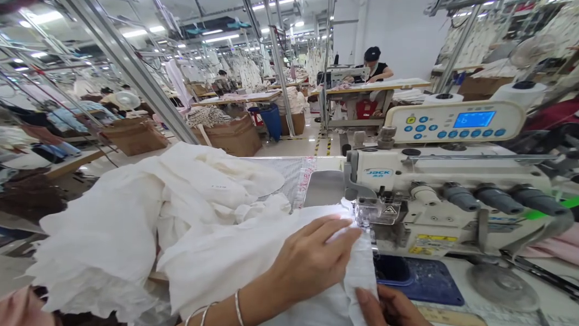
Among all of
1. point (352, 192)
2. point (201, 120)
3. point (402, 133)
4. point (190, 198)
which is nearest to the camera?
point (352, 192)

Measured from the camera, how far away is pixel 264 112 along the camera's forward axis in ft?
6.855

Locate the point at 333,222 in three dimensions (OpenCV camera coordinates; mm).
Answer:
(56, 101, 206)

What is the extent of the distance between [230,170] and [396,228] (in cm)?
43.6

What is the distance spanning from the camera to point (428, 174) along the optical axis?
7.84 inches

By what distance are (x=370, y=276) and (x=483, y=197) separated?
0.175m

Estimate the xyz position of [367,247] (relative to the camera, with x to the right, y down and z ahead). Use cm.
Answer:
(10.4, 14.8, 21.1)

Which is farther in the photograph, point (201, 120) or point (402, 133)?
point (201, 120)

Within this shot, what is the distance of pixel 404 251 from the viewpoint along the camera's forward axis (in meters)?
0.250

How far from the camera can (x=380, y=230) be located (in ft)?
0.834

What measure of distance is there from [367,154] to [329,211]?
0.472 ft

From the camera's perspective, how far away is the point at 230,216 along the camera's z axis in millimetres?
383

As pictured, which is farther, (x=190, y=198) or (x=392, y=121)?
(x=190, y=198)

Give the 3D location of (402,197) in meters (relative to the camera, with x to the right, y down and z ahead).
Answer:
(0.149, 0.061, 0.213)

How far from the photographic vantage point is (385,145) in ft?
0.714

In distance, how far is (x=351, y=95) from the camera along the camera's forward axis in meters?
2.004

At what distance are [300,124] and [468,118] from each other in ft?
8.219

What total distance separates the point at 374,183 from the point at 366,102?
270.5cm

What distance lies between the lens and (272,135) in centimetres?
235.8

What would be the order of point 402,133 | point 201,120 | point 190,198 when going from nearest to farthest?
1. point 402,133
2. point 190,198
3. point 201,120

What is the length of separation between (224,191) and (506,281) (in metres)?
0.522

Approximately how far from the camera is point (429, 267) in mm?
257
